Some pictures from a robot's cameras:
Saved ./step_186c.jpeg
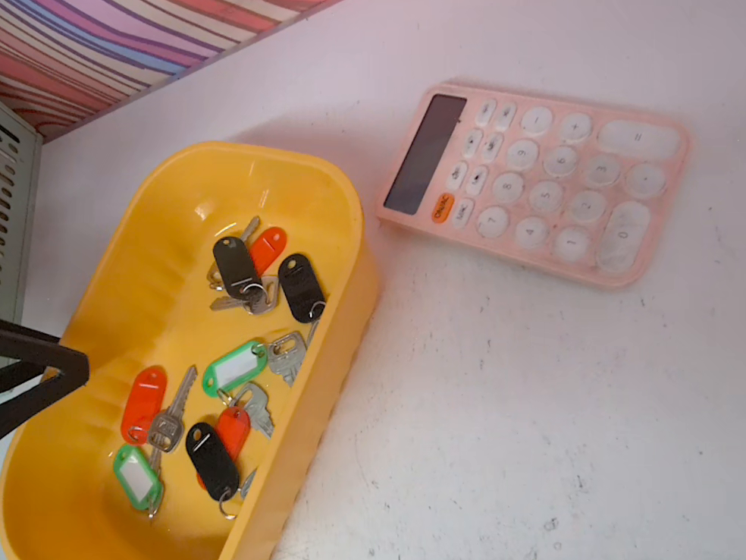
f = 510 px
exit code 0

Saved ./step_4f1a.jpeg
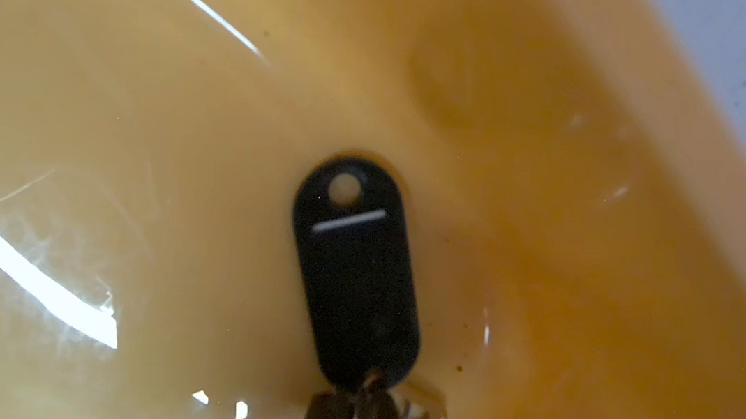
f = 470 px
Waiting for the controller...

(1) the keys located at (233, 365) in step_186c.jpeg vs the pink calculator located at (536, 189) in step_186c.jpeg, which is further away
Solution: That would be the keys.
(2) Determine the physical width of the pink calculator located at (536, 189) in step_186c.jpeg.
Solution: Approximately 3.4 inches.
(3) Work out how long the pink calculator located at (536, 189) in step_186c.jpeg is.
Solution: That's around 5.5 inches.
